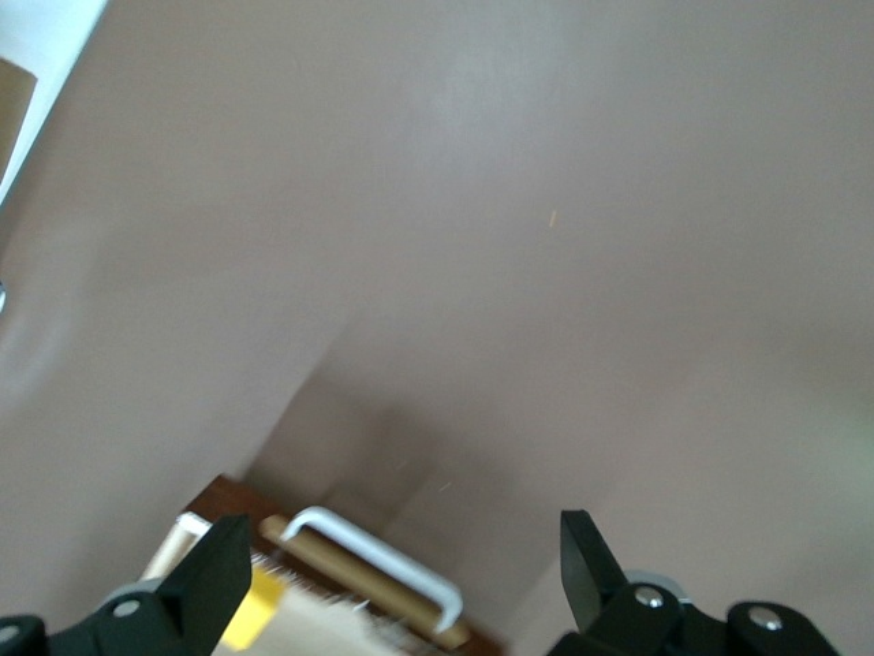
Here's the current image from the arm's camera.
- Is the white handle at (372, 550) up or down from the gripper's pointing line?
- down
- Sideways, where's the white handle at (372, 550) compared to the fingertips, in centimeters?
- 5 cm to the left
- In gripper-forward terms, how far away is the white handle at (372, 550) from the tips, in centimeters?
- 28 cm
